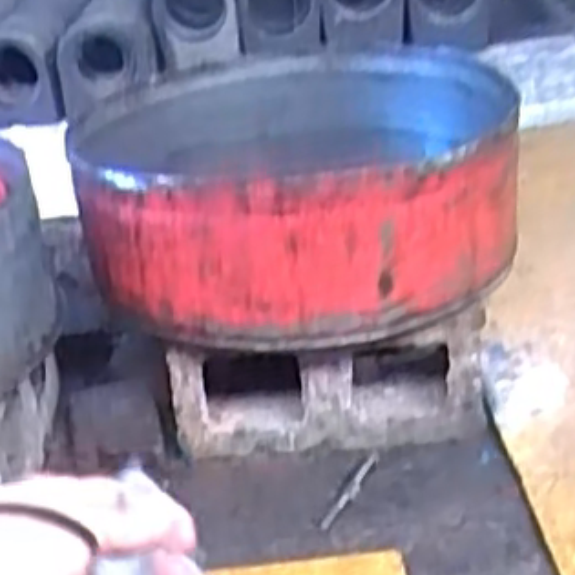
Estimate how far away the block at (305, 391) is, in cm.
138.8
